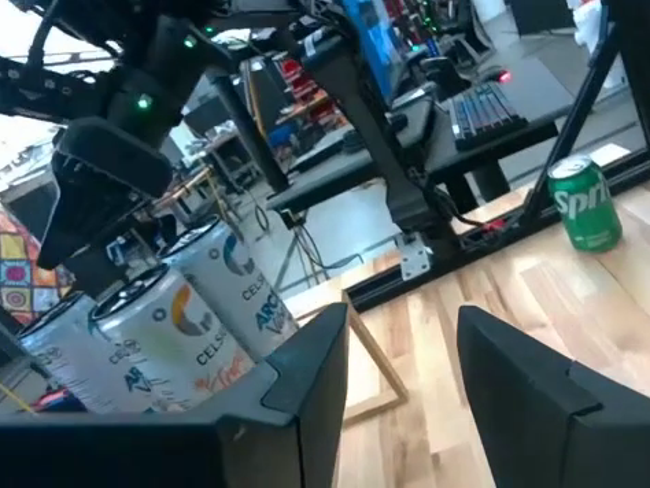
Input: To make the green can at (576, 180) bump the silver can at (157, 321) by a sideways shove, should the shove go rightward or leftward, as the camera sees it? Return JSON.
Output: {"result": "leftward"}
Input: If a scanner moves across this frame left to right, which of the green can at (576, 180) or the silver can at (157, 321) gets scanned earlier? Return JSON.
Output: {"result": "the silver can"}
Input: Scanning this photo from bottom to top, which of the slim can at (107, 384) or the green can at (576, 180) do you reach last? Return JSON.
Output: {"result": "the green can"}
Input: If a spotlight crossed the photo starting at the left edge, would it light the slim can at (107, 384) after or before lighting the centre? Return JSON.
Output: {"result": "before"}
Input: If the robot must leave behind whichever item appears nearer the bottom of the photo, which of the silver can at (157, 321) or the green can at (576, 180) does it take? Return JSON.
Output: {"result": "the green can"}
